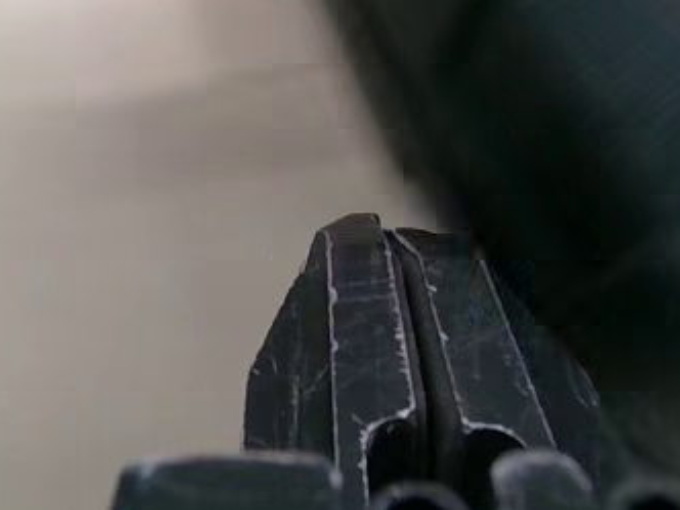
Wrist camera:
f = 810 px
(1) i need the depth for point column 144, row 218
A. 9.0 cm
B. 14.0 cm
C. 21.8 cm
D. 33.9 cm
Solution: B
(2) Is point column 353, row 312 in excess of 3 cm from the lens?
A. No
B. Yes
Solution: B
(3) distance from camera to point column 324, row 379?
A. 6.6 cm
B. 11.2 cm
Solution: A
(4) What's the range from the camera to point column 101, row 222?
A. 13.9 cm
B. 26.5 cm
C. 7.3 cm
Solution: A
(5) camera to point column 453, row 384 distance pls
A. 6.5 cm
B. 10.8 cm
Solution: A
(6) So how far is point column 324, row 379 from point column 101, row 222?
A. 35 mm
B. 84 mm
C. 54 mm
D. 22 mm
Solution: B
